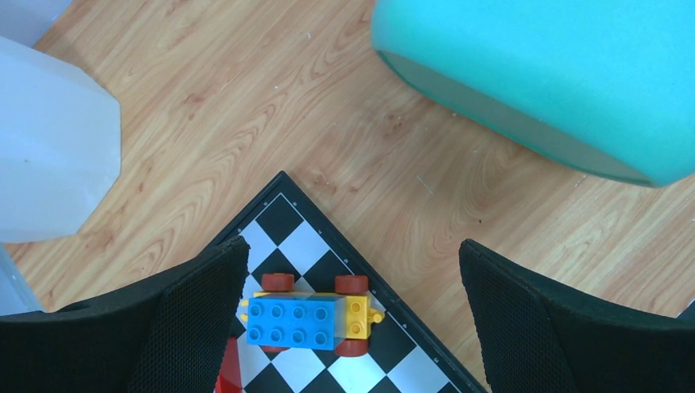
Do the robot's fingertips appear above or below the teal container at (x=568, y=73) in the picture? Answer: Below.
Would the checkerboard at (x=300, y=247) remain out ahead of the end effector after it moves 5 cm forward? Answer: Yes.
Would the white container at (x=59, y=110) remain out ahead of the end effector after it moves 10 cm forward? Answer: Yes.
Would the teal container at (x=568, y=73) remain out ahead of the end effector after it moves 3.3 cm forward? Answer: Yes.
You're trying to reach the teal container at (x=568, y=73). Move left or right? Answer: Right.
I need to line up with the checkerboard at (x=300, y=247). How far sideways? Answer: Left by 4.9 cm.
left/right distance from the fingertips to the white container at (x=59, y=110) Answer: Left by 29.1 cm.
